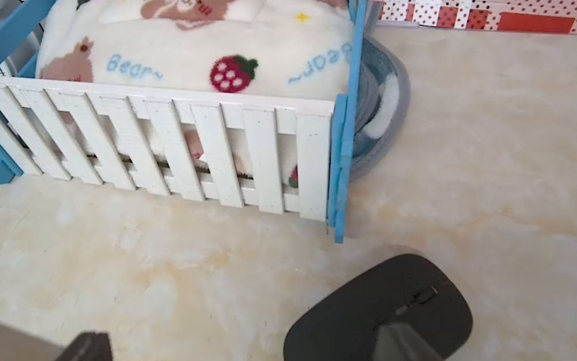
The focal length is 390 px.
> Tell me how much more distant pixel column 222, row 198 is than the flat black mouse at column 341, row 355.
about 5.2 centimeters
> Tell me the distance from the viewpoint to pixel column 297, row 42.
about 26.7 centimeters
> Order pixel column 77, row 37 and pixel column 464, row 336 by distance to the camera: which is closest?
pixel column 464, row 336
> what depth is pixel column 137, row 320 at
about 26.0 centimeters
